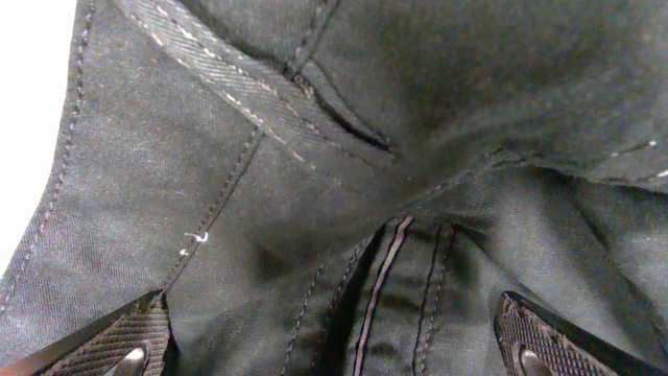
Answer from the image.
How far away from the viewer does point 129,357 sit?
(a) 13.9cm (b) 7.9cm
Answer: b
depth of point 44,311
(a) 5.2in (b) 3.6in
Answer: b
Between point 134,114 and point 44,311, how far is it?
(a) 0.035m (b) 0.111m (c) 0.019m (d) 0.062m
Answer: d
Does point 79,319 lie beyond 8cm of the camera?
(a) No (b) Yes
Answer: b
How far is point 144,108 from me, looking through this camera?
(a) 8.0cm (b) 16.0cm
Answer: a
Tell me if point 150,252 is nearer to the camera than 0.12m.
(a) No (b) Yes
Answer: b
